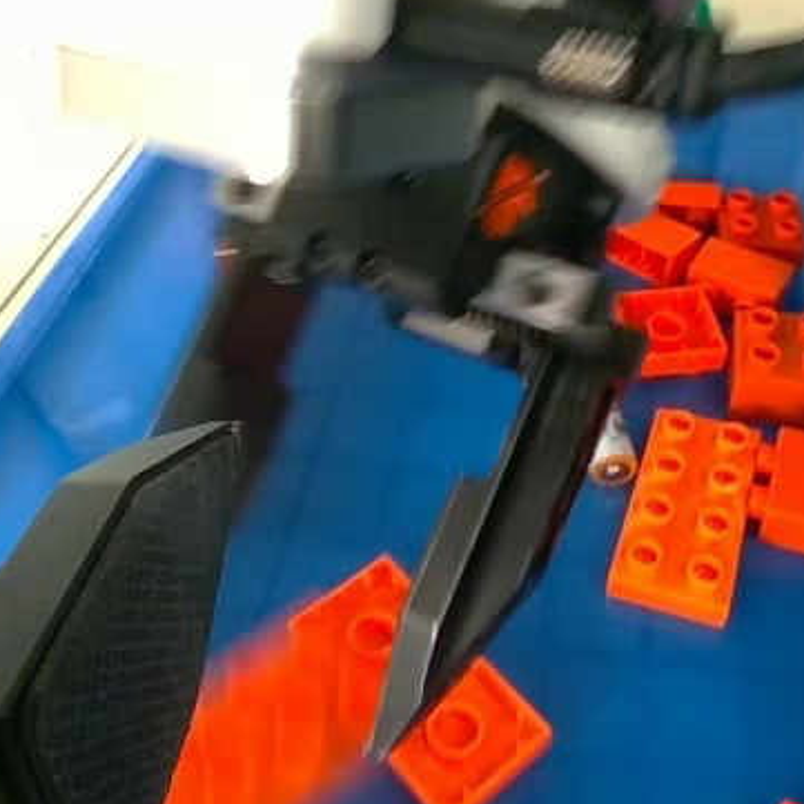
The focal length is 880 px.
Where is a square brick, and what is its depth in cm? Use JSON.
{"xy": [471, 742], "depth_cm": 18.5}
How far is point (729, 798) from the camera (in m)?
0.186
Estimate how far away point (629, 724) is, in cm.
19.7
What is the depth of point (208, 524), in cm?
8.9
